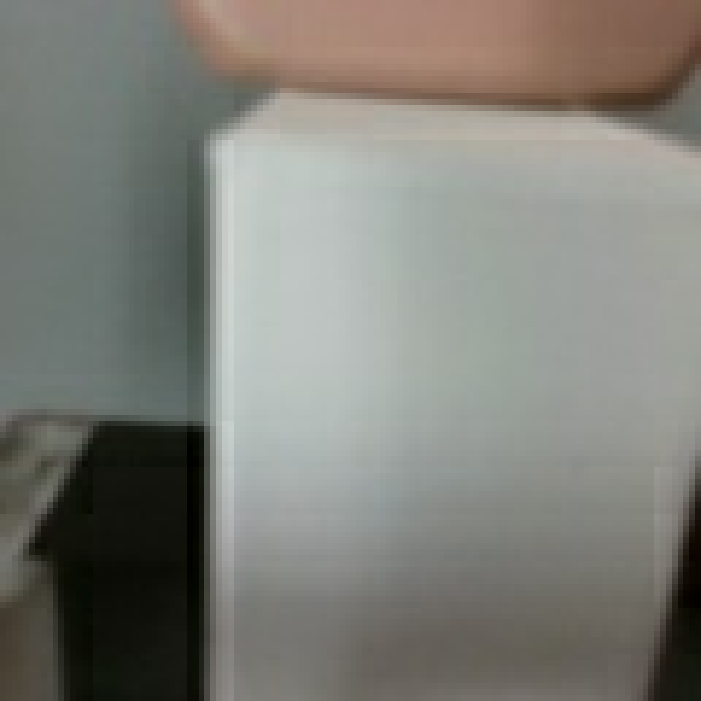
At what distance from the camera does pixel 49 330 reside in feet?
0.553

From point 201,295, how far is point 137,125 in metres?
0.032

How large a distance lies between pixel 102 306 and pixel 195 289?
0.059 ft

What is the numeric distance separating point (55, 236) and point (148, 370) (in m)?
0.030

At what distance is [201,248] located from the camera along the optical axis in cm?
16.3

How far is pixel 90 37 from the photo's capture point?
153 millimetres

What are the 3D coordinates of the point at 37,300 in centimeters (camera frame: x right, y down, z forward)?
(-6.4, -1.4, 16.7)

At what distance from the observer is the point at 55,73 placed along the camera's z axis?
0.507 ft

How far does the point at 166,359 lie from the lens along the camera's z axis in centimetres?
17.0

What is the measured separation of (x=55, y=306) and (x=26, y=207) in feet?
0.061

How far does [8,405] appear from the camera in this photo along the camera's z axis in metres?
0.174

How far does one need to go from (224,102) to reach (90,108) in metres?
0.023

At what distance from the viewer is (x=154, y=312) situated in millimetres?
167

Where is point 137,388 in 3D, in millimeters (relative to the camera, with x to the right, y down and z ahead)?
(-47, 2, 172)

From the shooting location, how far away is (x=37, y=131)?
157mm

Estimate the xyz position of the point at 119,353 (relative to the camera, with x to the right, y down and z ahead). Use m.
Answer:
(-0.050, -0.005, 0.170)

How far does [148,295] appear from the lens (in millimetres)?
166
